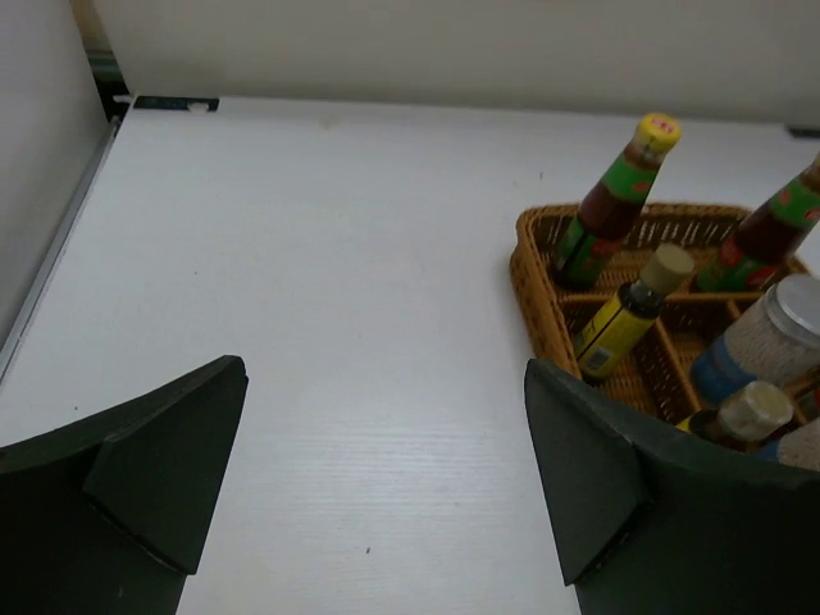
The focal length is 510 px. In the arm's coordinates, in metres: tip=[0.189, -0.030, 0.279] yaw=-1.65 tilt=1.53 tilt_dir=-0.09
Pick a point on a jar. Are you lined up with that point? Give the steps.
Jar: at (773, 342)
Spot straight below the gripper: (353, 559)
Error right in the picture ≈ 0.288 m
Error up in the picture ≈ 0.122 m
Picture right, in the arm's axes = (cos(yaw), sin(yaw)) = (cos(-1.65), sin(-1.65)) = (-0.079, -0.997)
Picture up, in the arm's axes = (-sin(yaw), cos(yaw)) = (0.997, -0.079)
Move = error right · picture right + error up · picture up = 0.288 · (-0.079, -0.997) + 0.122 · (0.997, -0.079) = (0.099, -0.297) m
Goal = tip + move = (0.189, -0.030) + (0.099, -0.297) = (0.288, -0.327) m
Distance to move = √(0.099² + (-0.297)²) = 0.313 m
Lined up (within 0.02 m)? 0.313 ≥ 0.02, so no
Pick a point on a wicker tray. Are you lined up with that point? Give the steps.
Wicker tray: at (650, 381)
Spot straight below the gripper: (353, 559)
Error right in the picture ≈ 0.267 m
Error up in the picture ≈ 0.155 m
Picture right, in the arm's axes = (cos(yaw), sin(yaw)) = (cos(-1.65), sin(-1.65)) = (-0.079, -0.997)
Picture up, in the arm's axes = (-sin(yaw), cos(yaw)) = (0.997, -0.079)
Move = error right · picture right + error up · picture up = 0.267 · (-0.079, -0.997) + 0.155 · (0.997, -0.079) = (0.133, -0.278) m
Goal = tip + move = (0.189, -0.030) + (0.133, -0.278) = (0.322, -0.308) m
Distance to move = √(0.133² + (-0.278)²) = 0.308 m
Lined up (within 0.02 m)? 0.308 ≥ 0.02, so no
